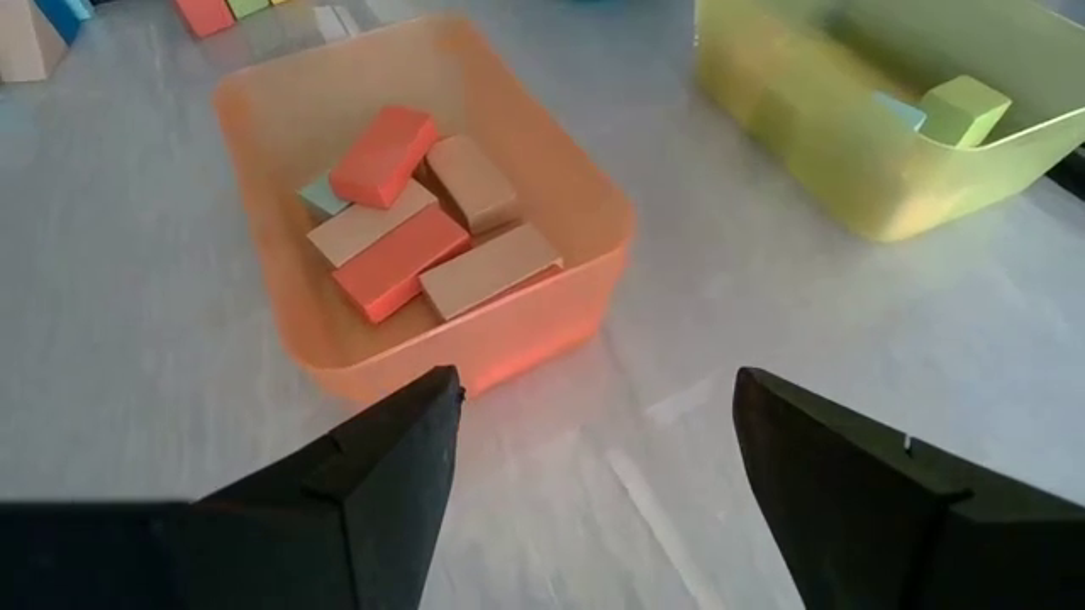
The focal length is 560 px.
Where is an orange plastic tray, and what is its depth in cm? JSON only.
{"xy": [299, 102], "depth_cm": 27.5}
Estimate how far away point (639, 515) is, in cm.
20.4
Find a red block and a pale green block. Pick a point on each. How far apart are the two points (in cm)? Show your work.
Red block: at (370, 175), depth: about 26.6 cm
Pale green block: at (962, 104), depth: about 28.8 cm
Difference in the image plane: about 30.7 cm
Depth difference = 28.8 - 26.6 = 2.2 cm
Total distance = sqrt(difference in the image plane^2 + depth difference^2) = sqrt(30.7^2 + 2.2^2) = 30.8 cm
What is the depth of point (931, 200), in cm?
24.8
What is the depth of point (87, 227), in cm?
29.8
